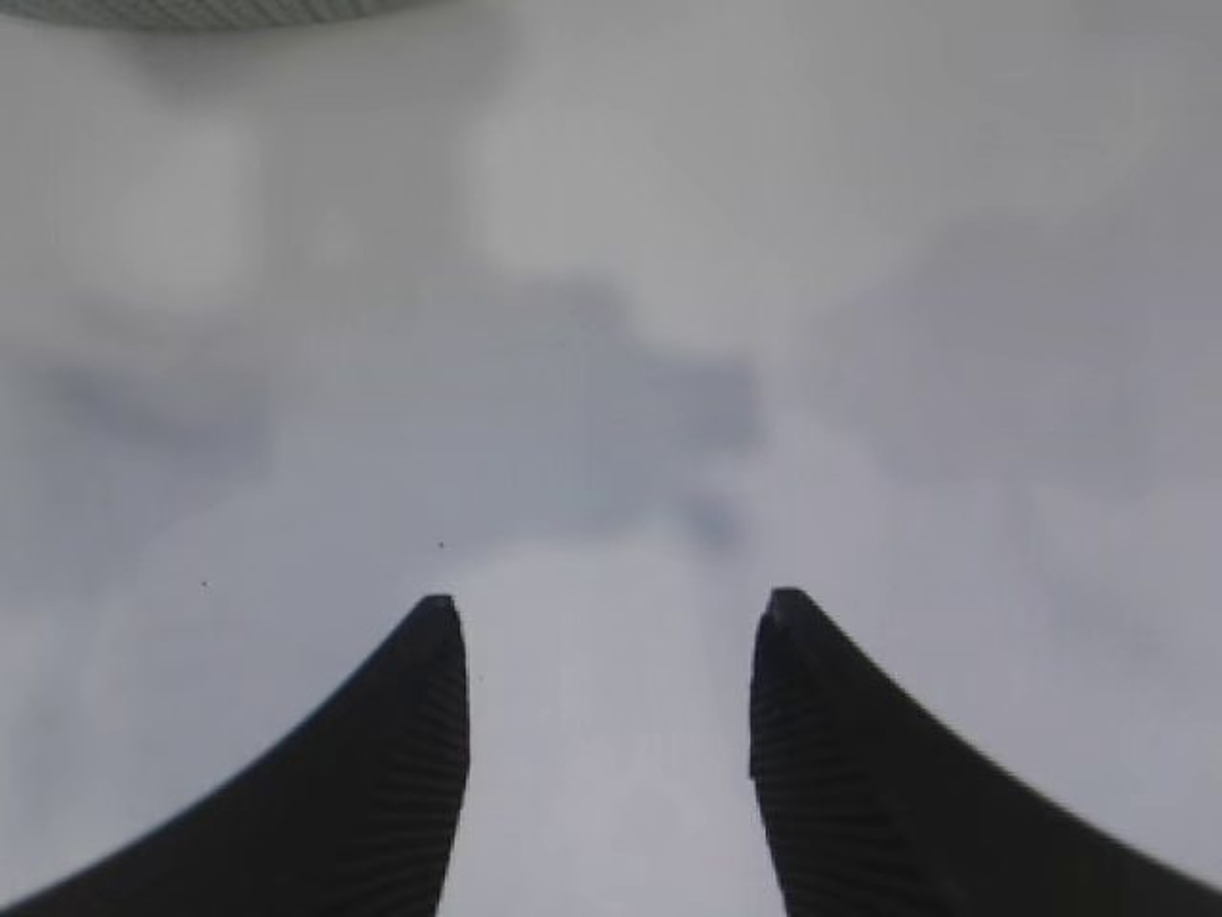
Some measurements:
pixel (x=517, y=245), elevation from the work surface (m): 0.000
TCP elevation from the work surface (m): 0.109
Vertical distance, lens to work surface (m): 0.232
